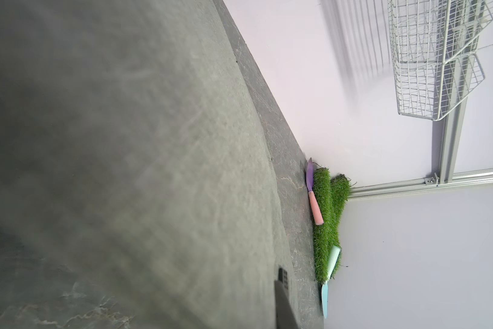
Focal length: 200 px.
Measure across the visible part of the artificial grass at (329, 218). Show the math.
Physical size ≈ 36.4 cm
Endpoints: (325, 280), (332, 178)
Size in pixels = √((332 − 325)² + (280 − 178)²) = 102 px
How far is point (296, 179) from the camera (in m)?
0.602
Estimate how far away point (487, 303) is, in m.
0.523
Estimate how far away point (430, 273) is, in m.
0.608
